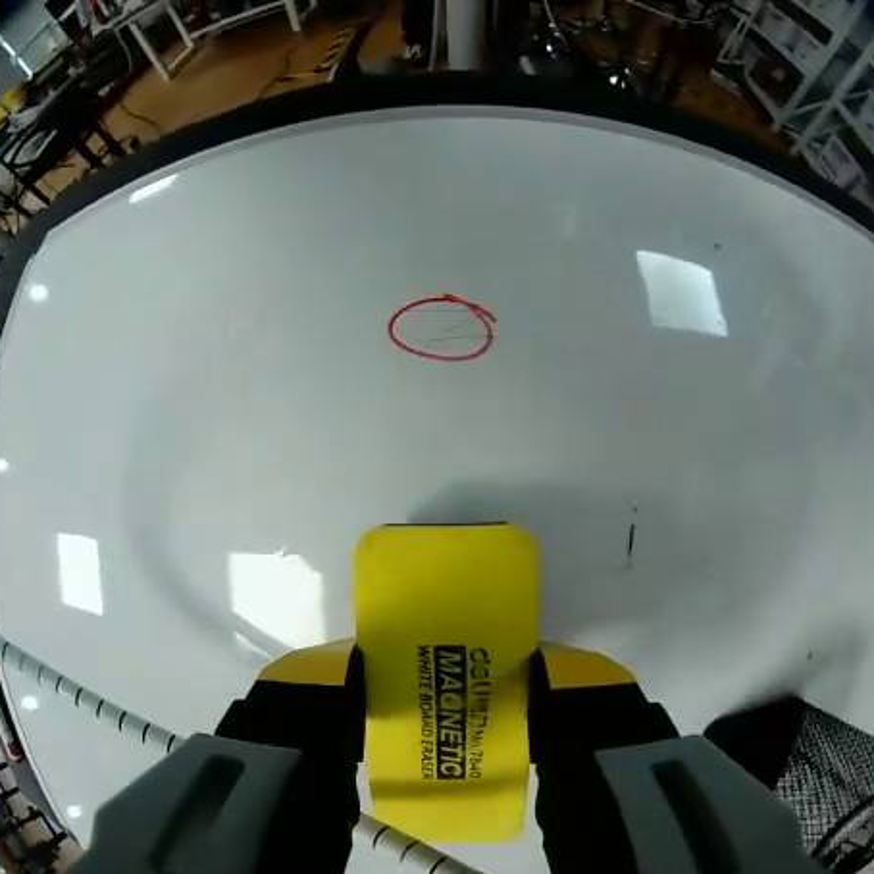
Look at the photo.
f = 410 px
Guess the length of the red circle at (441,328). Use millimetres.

roughly 42 mm

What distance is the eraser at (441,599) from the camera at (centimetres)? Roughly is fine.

roughly 10 cm

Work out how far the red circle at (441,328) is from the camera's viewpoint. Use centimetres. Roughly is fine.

roughly 15 cm

